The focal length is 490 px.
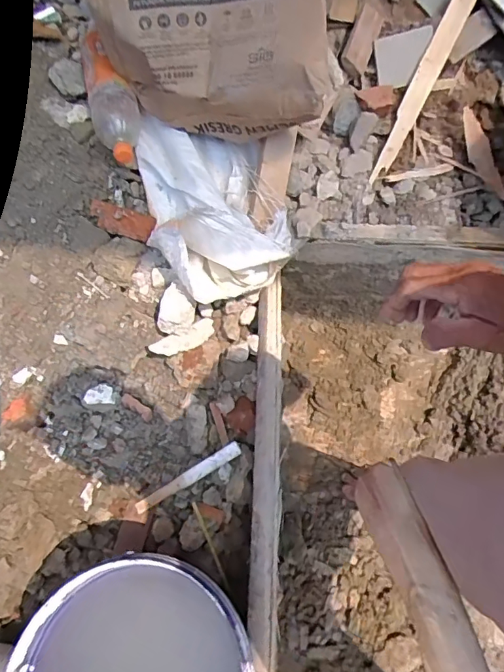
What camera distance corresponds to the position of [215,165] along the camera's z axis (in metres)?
0.91

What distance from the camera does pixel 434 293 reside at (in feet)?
1.32

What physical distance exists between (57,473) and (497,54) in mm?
1201

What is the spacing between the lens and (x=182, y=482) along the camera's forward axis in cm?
94.0

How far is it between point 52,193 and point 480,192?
838 millimetres

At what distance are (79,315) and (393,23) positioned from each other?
0.81 meters

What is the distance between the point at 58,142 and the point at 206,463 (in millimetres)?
639

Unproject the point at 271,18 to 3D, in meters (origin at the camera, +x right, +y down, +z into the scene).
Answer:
(0.029, -0.455, 0.696)

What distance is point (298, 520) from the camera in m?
1.05

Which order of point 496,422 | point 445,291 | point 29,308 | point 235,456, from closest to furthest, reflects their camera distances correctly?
point 445,291
point 29,308
point 235,456
point 496,422

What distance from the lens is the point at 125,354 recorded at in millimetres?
864

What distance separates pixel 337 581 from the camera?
3.156 ft

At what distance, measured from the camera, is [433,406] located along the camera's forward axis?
3.810 feet

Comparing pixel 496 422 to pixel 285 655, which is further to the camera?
pixel 496 422

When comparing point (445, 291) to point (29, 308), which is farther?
point (29, 308)

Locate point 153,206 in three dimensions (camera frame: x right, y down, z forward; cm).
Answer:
(-18.1, -23.8, 89.5)

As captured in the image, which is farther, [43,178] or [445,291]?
[43,178]

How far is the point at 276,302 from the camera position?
36.99 inches

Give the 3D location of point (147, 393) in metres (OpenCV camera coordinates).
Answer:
(-0.198, 0.110, 0.922)

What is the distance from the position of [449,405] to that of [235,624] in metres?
0.73

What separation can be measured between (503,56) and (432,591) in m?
1.06

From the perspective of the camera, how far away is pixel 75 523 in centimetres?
92.6

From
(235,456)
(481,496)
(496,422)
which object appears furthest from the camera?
(496,422)
